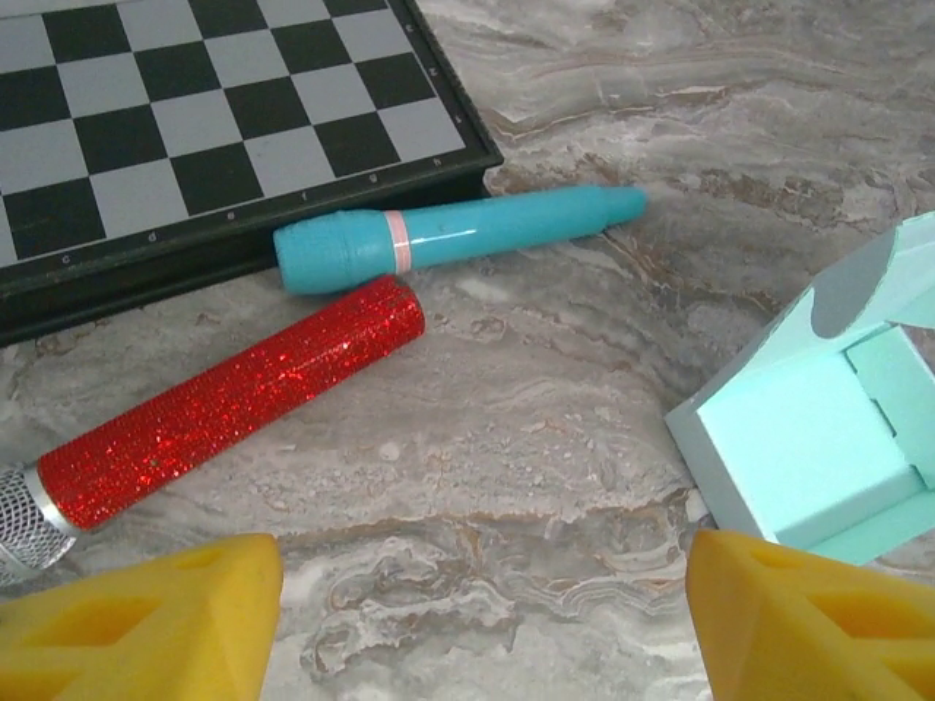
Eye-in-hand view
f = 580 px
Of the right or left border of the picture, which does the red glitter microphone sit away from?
Right.
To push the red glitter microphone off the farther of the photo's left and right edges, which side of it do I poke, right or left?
Left.
